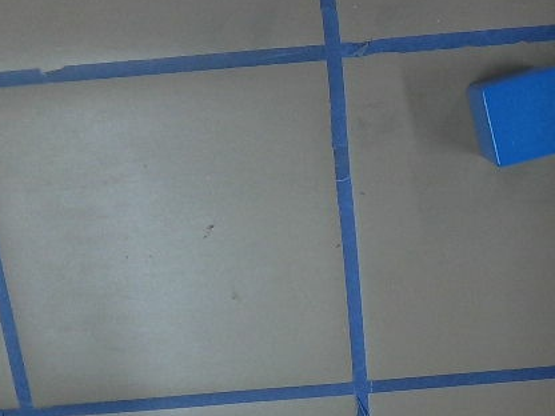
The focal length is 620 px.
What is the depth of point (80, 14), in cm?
39.4
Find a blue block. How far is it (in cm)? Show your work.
Location: (520, 112)
Endpoints: (514, 76), (532, 158)
Span in pixels = √((532 − 514)² + (158 − 76)²) = 84 px
Physical span ≈ 4.9 cm
Distance from the camera = focal length × physical span / span in pixels = 620 × 4.9 / 84 = 36.2 cm
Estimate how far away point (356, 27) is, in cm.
39.8
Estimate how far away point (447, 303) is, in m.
0.44
